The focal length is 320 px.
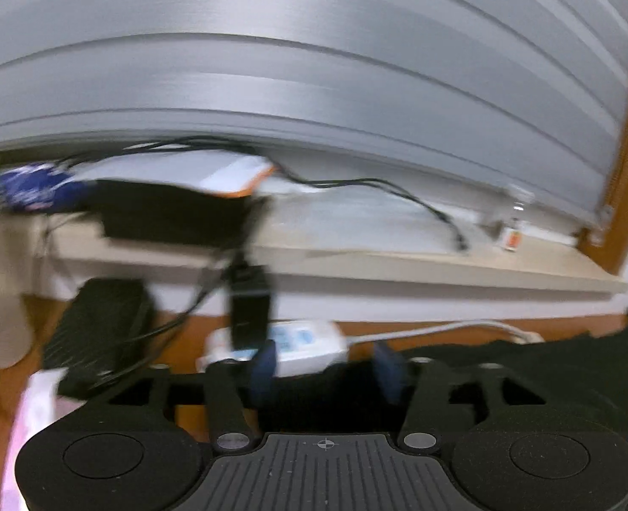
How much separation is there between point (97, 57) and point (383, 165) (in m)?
0.352

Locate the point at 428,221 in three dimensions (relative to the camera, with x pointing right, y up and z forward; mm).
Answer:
(140, 42, 371)

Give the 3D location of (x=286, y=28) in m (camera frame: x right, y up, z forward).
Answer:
(-0.031, 0.226, 0.256)

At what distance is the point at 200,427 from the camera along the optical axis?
0.193m

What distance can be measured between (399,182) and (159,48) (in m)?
0.317

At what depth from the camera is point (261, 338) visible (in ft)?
0.844

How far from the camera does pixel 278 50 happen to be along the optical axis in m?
0.267

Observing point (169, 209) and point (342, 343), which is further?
point (342, 343)

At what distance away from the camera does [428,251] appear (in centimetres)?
31.0

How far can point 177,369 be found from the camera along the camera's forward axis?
0.255 meters

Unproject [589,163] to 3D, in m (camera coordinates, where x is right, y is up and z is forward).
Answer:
(0.486, 0.169, 0.386)

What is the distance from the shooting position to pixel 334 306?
1.159 ft

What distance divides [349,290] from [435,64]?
10.94 inches

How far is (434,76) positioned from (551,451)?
36.7 cm

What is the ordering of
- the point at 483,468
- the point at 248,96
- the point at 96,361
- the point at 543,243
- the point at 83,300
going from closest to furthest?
the point at 483,468 → the point at 96,361 → the point at 83,300 → the point at 248,96 → the point at 543,243

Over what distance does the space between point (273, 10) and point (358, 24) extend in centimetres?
8.8

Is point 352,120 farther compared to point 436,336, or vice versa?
point 436,336

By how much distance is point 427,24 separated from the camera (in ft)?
0.878

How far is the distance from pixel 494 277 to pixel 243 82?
346 millimetres

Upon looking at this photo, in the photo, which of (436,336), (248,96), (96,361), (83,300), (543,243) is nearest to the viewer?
(96,361)

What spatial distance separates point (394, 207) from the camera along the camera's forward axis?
0.371 m

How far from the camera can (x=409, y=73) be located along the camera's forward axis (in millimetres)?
297

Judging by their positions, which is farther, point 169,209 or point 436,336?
point 436,336
